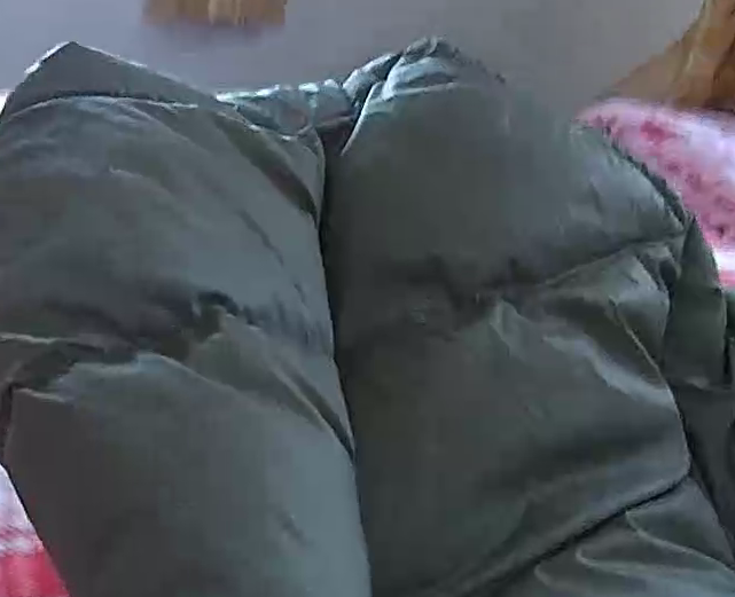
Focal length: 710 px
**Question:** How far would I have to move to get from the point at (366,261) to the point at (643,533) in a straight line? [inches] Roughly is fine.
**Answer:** It's about 4 inches.

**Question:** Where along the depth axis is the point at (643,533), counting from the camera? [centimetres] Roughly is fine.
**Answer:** 16 centimetres or so.

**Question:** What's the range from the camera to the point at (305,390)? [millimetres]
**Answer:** The camera is 103 millimetres from the point at (305,390).

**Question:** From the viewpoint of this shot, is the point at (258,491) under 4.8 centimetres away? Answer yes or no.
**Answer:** no

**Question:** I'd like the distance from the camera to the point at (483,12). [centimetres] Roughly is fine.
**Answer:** I'd estimate 223 centimetres.

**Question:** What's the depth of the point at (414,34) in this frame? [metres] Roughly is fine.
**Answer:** Maybe 2.19 metres.

